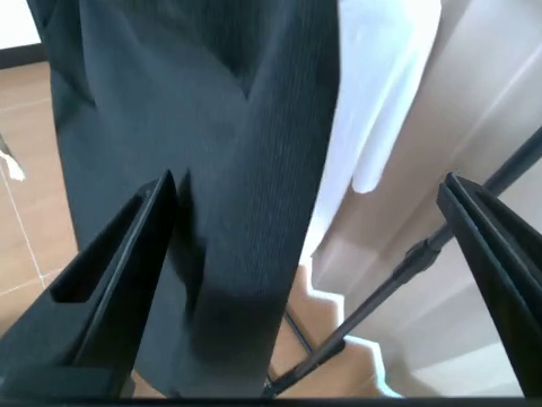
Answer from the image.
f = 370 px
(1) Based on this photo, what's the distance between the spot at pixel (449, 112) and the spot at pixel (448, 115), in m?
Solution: Somewhere around 0.007 metres.
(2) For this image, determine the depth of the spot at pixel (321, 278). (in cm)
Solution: 126.2 centimetres, roughly.
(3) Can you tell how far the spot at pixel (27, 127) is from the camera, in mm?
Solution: About 1512 millimetres.
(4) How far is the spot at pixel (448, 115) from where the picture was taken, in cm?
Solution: It's about 68.6 centimetres away.
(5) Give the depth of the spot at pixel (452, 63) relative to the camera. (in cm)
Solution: Roughly 62.4 centimetres.
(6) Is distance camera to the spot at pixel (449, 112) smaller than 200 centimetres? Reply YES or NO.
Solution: YES
